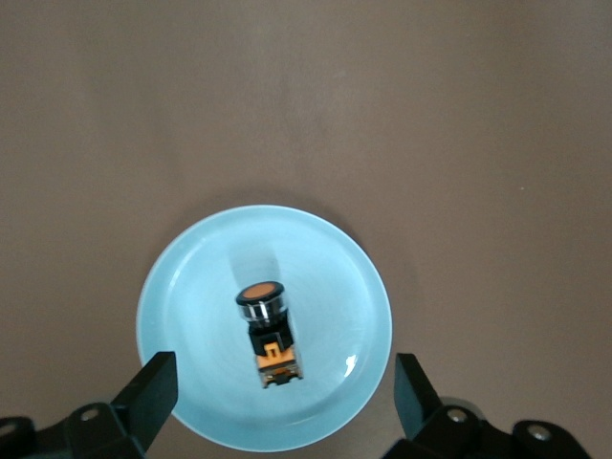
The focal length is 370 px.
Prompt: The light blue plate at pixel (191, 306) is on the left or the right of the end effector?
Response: Left.

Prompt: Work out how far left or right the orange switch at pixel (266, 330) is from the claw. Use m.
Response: Left: 0.019 m.

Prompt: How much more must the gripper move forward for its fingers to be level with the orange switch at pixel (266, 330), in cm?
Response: 8.9 cm.

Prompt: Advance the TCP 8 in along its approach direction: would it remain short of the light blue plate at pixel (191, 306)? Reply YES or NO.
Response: NO.

